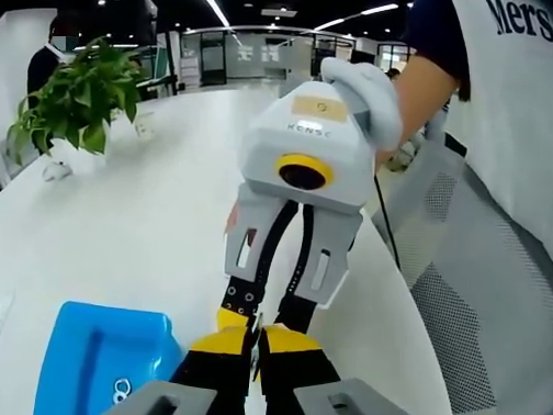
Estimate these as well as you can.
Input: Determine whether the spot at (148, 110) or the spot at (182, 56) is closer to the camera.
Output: spot at (148, 110)
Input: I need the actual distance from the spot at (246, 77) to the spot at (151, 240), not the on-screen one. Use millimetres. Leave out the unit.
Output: 6479
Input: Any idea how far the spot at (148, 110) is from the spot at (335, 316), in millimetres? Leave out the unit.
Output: 1289
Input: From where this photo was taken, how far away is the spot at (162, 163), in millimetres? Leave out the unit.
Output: 485
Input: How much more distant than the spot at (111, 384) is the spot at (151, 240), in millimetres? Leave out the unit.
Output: 164
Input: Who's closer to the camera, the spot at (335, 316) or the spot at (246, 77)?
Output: spot at (335, 316)
